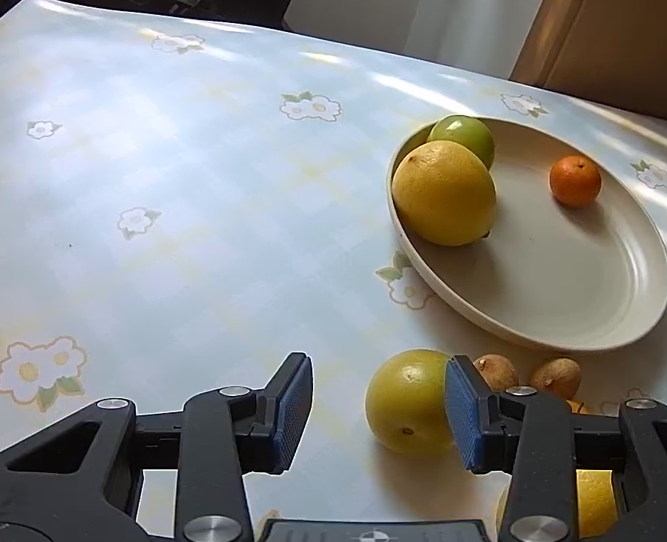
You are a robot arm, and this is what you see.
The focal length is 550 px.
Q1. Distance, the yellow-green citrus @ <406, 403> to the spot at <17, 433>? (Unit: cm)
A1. 17.2

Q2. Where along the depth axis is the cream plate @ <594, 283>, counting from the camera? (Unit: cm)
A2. 33.1

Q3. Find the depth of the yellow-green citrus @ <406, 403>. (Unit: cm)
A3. 21.8

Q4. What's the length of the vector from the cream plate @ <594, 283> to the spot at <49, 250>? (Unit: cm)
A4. 32.8

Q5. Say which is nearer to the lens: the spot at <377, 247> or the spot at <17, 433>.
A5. spot at <17, 433>

